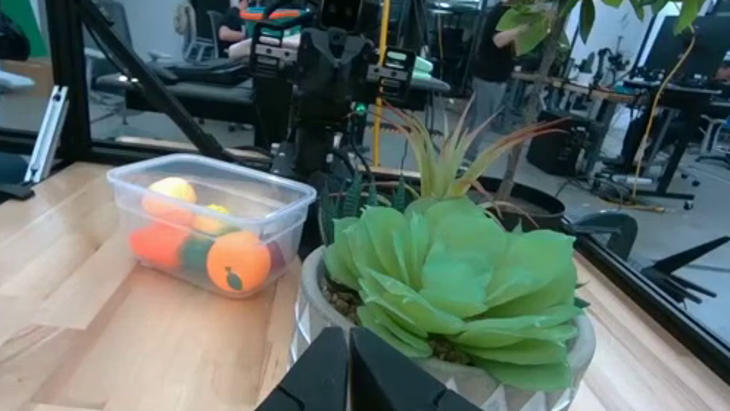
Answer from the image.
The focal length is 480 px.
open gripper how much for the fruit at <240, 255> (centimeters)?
5.4 cm.
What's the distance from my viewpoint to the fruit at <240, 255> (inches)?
15.9 in.
